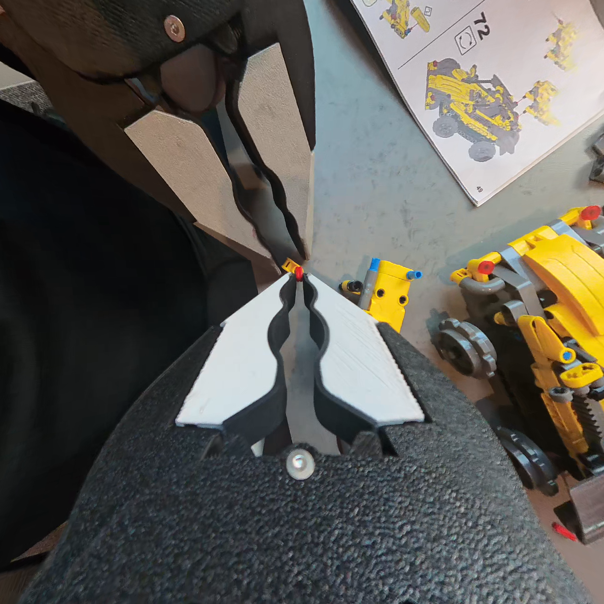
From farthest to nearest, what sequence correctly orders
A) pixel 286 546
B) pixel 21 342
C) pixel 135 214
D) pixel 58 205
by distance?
pixel 135 214 → pixel 58 205 → pixel 21 342 → pixel 286 546

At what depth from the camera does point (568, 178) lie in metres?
0.169

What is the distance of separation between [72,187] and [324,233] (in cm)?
16.7

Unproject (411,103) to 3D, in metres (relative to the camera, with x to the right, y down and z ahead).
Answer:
(0.071, -0.128, 0.164)

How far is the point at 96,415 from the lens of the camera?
16.3cm

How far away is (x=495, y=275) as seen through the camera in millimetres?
146

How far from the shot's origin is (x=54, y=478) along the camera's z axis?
0.514ft

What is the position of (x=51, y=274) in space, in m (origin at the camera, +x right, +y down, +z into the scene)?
(-0.139, -0.015, 0.140)

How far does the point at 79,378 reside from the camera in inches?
5.93

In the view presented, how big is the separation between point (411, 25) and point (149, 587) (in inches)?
10.07

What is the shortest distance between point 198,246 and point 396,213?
0.632 ft

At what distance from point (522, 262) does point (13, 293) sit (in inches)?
10.55

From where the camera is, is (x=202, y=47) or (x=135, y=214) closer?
(x=202, y=47)

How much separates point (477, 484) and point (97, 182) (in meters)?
0.255

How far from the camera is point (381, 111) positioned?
0.546ft

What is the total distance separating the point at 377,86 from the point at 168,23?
137 millimetres

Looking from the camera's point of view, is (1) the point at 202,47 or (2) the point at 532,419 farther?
(2) the point at 532,419

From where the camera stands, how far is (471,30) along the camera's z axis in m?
0.157

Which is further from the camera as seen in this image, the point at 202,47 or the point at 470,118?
the point at 470,118

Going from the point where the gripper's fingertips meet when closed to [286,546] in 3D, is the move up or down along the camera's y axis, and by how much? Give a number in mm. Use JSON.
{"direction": "down", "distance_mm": 54}

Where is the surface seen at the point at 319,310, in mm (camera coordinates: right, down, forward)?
(7, 3, 105)

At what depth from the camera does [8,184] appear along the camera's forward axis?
136 millimetres

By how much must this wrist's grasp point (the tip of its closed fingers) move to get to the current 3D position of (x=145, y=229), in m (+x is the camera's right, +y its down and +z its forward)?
(-0.125, -0.044, 0.051)

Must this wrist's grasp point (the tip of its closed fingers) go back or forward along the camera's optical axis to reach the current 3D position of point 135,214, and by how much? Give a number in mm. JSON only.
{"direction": "forward", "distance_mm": 46}

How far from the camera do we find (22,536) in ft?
0.541

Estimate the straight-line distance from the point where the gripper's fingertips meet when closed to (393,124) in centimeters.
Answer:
12.0

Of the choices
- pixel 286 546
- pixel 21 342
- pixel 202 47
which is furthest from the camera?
pixel 21 342
